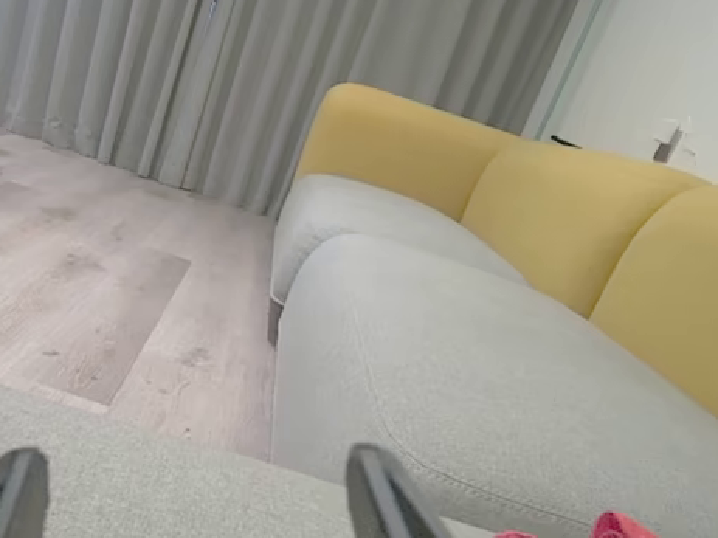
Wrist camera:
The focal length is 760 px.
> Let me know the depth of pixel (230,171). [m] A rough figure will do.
3.68 metres
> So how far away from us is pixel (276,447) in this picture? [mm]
939 millimetres
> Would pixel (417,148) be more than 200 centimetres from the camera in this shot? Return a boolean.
true
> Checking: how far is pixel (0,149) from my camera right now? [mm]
2997 millimetres
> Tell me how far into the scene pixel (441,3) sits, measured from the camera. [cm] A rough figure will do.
367 centimetres
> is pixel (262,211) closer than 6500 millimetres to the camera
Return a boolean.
true
